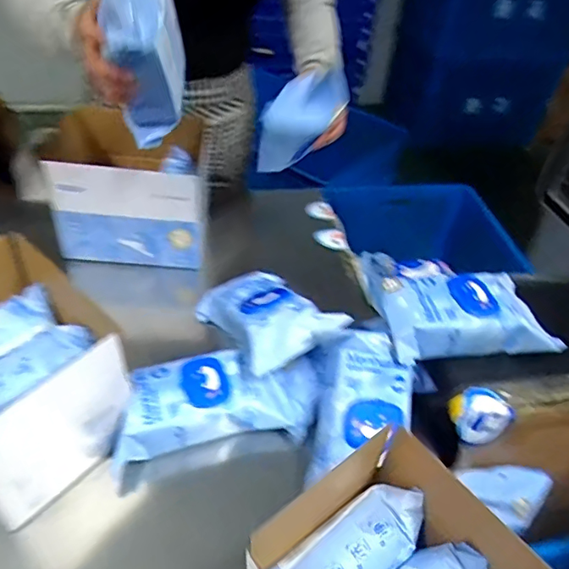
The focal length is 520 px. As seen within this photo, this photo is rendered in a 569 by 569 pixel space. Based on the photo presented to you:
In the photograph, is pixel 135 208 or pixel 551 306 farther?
pixel 551 306

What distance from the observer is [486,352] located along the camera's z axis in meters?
0.721

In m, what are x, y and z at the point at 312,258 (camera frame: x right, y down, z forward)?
(0.059, -0.053, 1.069)

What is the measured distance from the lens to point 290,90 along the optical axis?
0.763 m

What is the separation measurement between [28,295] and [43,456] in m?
0.232

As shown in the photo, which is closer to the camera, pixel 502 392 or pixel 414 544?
pixel 414 544

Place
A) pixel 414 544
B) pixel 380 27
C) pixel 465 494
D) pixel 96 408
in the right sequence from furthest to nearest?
pixel 380 27 → pixel 96 408 → pixel 414 544 → pixel 465 494

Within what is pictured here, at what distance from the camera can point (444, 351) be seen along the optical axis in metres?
0.711

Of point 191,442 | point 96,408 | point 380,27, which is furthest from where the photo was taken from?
point 380,27

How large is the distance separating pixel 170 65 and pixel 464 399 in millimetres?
571

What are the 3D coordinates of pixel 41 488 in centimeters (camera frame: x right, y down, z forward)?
(-29.1, 24.5, 62.1)

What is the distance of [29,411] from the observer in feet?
1.807

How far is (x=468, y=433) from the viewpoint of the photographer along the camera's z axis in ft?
2.329

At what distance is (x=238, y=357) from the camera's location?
29.01 inches

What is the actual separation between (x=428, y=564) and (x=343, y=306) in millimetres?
557

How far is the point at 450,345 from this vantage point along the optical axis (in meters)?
0.707

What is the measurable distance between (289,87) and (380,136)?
106.4cm

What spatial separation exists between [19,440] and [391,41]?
261.1 cm

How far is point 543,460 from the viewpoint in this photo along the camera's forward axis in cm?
139.4

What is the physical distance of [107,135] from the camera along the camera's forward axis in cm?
97.5

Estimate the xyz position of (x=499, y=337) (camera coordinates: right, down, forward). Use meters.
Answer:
(0.292, 0.072, 0.702)

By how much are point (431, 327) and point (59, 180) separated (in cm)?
61.5

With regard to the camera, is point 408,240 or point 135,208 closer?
point 135,208
